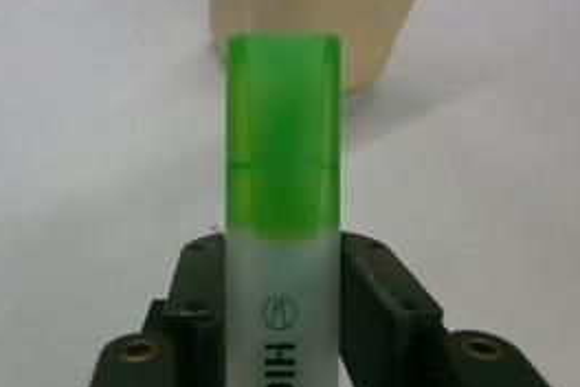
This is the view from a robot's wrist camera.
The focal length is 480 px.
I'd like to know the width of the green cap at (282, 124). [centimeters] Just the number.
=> 2.0
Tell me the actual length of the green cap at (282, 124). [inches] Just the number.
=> 1.4
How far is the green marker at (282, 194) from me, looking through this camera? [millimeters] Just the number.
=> 85
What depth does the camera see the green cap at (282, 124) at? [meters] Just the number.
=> 0.082
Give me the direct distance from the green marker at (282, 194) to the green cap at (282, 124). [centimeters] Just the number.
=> 1.2
